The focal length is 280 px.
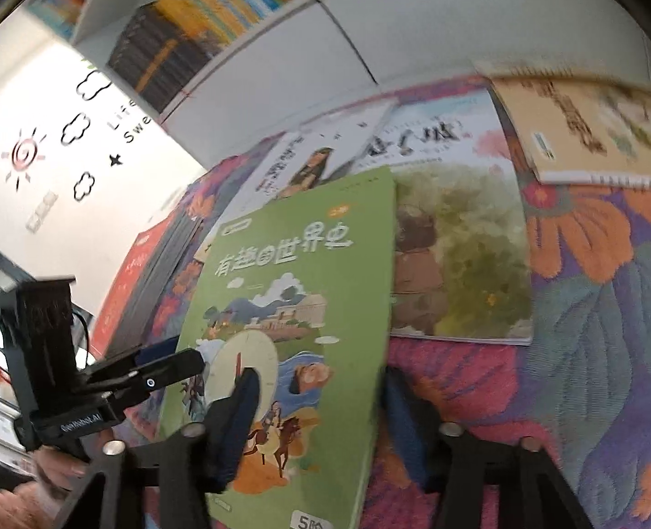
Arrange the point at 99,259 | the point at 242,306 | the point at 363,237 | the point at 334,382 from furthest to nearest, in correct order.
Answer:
the point at 99,259 → the point at 242,306 → the point at 363,237 → the point at 334,382

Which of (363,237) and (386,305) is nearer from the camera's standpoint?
(386,305)

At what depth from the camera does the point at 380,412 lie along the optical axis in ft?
0.33

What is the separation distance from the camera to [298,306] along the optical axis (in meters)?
0.15

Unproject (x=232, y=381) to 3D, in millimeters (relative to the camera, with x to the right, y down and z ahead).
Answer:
(-55, 68, 149)

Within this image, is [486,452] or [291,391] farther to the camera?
[291,391]

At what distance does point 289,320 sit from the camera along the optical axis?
0.15m

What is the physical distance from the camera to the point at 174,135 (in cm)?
58.3

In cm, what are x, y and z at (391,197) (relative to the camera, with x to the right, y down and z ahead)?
(3.9, -4.1, 16.4)

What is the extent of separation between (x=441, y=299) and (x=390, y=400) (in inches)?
2.06

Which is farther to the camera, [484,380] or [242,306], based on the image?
[242,306]

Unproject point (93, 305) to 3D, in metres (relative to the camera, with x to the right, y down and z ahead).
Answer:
(-1.316, 0.182, 1.194)

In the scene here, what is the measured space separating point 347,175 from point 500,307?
149 mm

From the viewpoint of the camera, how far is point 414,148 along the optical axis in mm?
195

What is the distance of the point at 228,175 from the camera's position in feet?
1.32

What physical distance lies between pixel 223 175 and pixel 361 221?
1.105ft

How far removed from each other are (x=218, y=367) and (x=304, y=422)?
76 millimetres

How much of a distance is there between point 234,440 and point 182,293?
23.7 centimetres

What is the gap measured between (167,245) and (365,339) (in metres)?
0.30

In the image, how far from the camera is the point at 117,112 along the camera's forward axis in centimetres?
126.7

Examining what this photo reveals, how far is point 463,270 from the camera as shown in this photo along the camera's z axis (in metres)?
0.12

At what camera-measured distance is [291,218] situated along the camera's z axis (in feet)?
0.66

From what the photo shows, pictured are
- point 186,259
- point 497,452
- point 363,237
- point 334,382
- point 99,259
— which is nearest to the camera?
point 497,452
